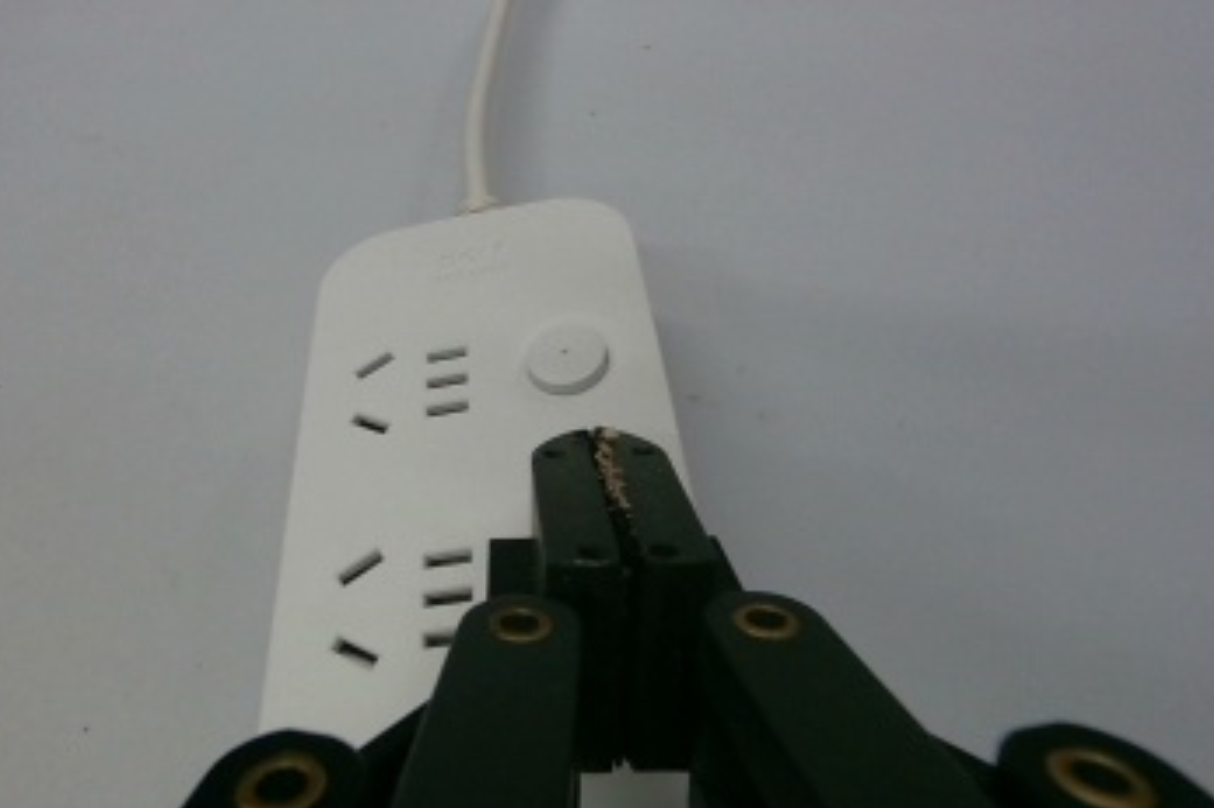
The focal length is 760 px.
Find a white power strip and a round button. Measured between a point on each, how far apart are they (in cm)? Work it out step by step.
White power strip: at (474, 473), depth: about 12.8 cm
Round button: at (572, 362), depth: about 13.4 cm
Gap in the image plane: about 2.6 cm
Depth gap = 13.4 - 12.8 = 0.6 cm
Distance = sqrt(gap in the image plane^2 + depth gap^2) = sqrt(2.6^2 + 0.6^2) = 2.7 cm
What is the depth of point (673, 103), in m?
0.224
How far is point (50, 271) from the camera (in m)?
0.236
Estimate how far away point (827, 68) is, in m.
0.220
